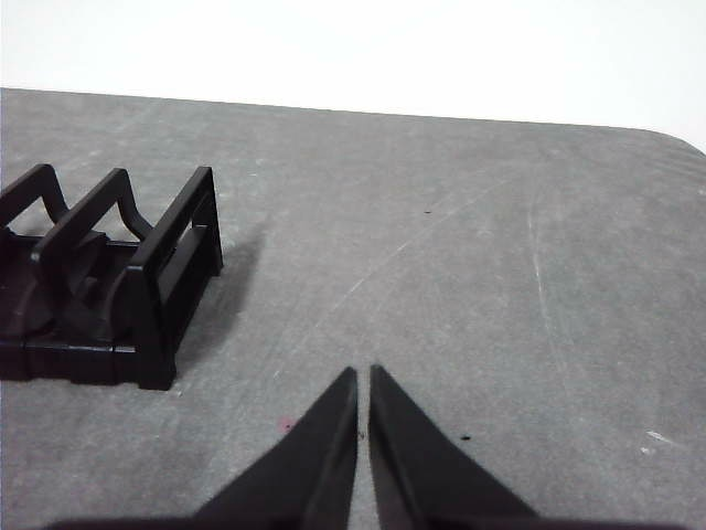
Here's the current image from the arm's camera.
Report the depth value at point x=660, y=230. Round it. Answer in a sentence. Point x=660, y=230 lies at roughly 45 centimetres from the camera.
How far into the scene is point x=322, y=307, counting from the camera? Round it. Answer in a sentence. From where the picture was taken, point x=322, y=307 is about 33 centimetres away.
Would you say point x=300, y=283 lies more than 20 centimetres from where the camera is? yes
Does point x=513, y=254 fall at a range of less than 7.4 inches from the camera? no
